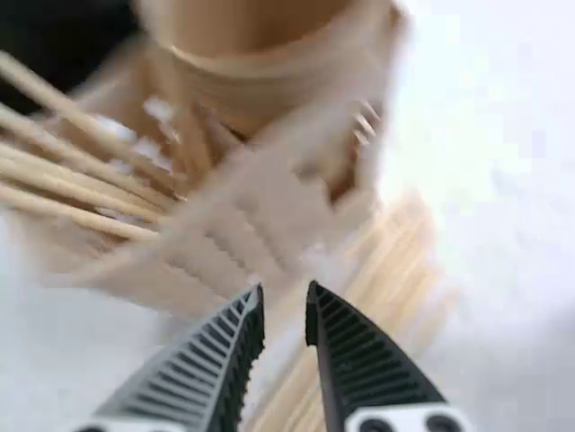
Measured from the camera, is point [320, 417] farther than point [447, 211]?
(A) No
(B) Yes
A
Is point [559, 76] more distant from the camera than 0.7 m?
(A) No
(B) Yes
A
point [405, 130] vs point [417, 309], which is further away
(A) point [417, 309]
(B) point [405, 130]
B
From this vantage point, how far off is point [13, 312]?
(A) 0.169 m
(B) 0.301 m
B
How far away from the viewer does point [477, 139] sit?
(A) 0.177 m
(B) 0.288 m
B
